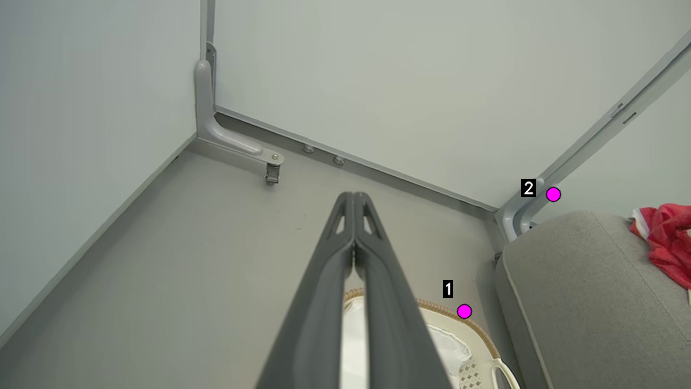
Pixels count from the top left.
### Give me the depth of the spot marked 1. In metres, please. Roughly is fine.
0.60 meters.

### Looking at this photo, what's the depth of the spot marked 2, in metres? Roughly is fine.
0.76 meters.

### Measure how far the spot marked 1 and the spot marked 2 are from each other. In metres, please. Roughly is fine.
0.46 meters.

